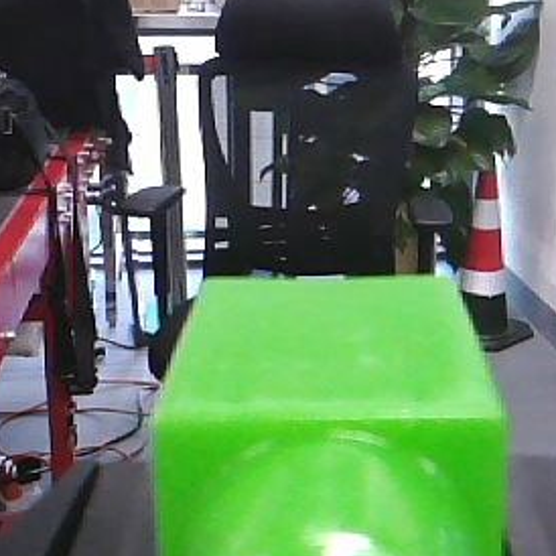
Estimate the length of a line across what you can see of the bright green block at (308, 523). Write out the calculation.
Real size ≈ 3.0 cm
Endpoints: (157, 523), (506, 523)
Apparent size = 506 - 157 = 349 px
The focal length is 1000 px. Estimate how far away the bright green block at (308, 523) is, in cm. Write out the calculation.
Distance from the camera = focal length · real size / apparent size = 1000 · 3.0 / 349 = 8.6 cm
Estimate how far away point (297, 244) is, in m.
2.167
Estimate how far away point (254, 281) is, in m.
0.113
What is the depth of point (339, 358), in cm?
9.5
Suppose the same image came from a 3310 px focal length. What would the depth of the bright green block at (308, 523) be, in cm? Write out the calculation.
Distance from the camera = focal length · real size / apparent size = 3310 · 3.0 / 349 = 28.5 cm
